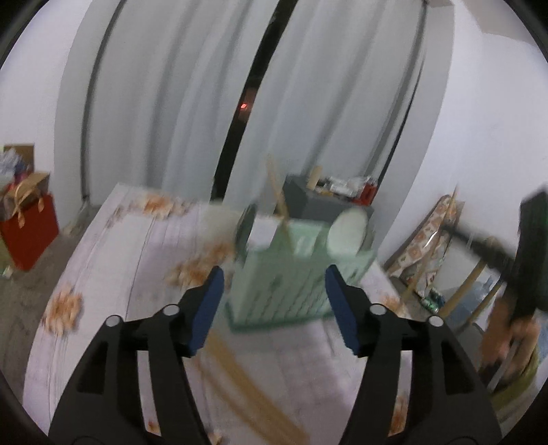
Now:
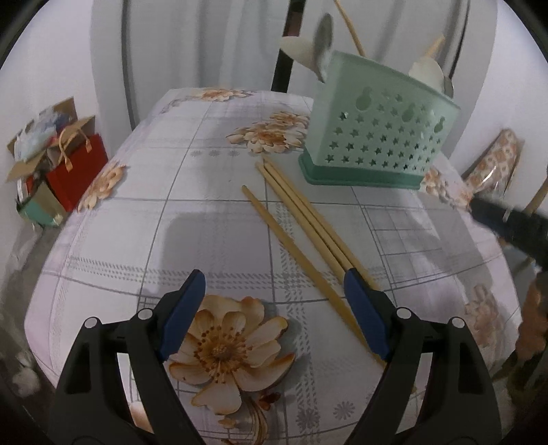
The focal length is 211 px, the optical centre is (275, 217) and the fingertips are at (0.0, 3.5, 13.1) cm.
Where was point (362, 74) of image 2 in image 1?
[275, 265]
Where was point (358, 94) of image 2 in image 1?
[271, 279]
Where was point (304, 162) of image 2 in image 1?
[229, 312]
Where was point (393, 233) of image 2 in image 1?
[300, 368]
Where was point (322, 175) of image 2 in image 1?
[243, 327]
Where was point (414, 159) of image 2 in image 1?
[325, 305]
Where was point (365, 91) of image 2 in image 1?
[278, 276]
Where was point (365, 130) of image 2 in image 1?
[279, 299]
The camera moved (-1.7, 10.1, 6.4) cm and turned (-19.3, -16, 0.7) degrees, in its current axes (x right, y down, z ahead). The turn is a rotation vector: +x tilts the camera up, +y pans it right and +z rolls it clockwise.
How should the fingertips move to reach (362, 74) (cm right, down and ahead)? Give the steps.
Same point in image 1: (275, 265)
Lens distortion: too large to triangulate
Depth ~ 13.8 cm
Right of the camera ~ 7.4 cm
Down from the camera ~ -12.3 cm
From the fingertips = (right, down, depth) - fingertips = (7.4, -12.3, 13.8) - (0.0, 3.5, 13.1) = (7.4, -15.8, 0.7) cm
Between the fingers? no
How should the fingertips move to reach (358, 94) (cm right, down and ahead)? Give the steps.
Same point in image 1: (271, 279)
Lens distortion: too large to triangulate
Depth ~ 15.4 cm
Right of the camera ~ 7.4 cm
Down from the camera ~ -11.0 cm
From the fingertips = (right, down, depth) - fingertips = (7.4, -11.0, 15.4) - (0.0, 3.5, 13.1) = (7.4, -14.5, 2.3) cm
Between the fingers? no
